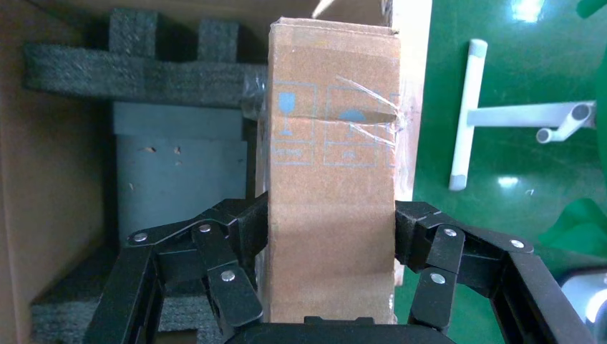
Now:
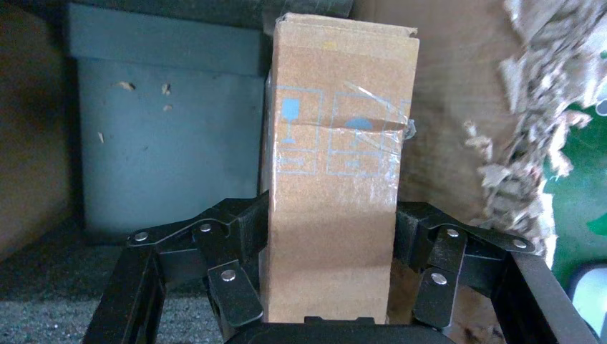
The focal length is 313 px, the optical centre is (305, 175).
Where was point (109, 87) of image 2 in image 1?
[137, 151]
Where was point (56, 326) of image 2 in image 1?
hidden
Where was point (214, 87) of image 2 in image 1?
[211, 148]
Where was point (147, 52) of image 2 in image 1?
[165, 128]
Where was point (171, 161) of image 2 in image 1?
[181, 201]
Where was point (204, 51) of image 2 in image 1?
[204, 125]
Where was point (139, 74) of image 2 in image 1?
[159, 142]
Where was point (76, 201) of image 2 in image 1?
[112, 232]
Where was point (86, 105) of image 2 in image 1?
[122, 164]
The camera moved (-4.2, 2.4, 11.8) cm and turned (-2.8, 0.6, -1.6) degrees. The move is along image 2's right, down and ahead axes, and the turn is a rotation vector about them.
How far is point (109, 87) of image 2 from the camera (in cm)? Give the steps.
Match in image 1: (137, 151)
Lens distortion: small
With the camera's turn undone = (137, 151) rotated by (2.8, -0.6, 1.6) degrees = (133, 131)
Parallax in y = 131 − 87 = 44 px
Pixels from centre = 131 − 175 = -44 px
Depth = (focal length × move down − pixels from centre × move ahead) ÷ parallax = (313 × 2.4 − (-44) × 11.8) ÷ 44 = (751.2 − (-519.2)) ÷ 44 = 1270.4 ÷ 44 = 28.9 cm
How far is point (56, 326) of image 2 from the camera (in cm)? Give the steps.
Match in image 1: hidden, so can't triangulate
Depth by eye ≈ 20.6 cm
